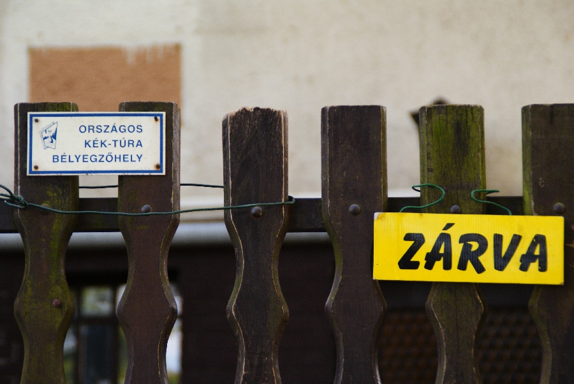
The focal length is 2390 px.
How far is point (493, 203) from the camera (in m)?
3.760
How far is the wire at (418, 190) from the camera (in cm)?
378.0
